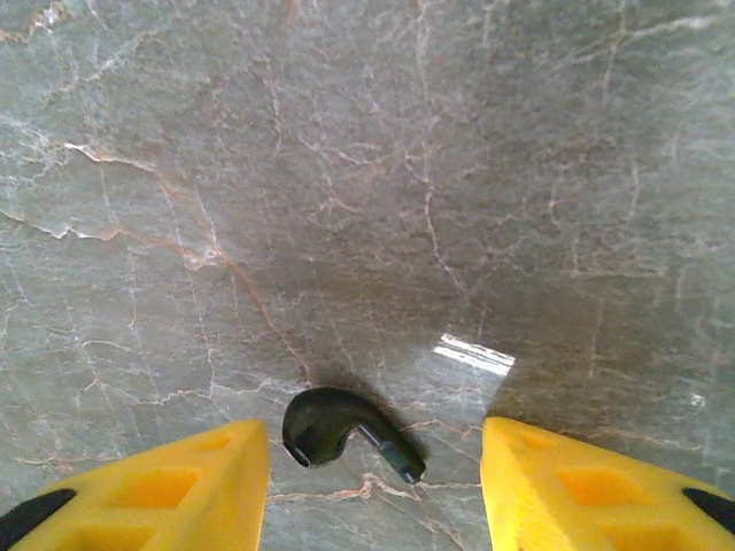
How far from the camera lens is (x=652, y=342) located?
0.07 m

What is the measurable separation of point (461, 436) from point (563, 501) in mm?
34

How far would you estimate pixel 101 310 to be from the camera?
11.7 centimetres

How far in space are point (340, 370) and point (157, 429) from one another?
70 mm

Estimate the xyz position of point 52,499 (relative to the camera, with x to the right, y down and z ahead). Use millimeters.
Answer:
(-44, 32, 62)

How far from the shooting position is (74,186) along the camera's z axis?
0.10 m

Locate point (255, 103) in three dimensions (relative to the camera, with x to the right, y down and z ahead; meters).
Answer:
(-0.021, -0.030, 0.079)

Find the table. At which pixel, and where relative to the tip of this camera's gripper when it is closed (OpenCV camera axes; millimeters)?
(482, 161), offset (17, -53, -23)

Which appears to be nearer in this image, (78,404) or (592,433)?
(592,433)

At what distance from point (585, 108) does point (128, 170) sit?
0.09 meters

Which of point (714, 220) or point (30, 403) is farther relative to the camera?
point (30, 403)

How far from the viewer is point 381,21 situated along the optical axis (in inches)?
2.63

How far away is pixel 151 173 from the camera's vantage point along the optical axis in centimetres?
9.3

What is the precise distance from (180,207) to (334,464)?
0.233 feet

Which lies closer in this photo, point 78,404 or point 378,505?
point 378,505

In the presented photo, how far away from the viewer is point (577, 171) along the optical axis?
0.07m

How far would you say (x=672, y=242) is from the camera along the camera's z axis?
0.07m

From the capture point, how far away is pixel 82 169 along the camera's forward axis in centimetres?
9.9
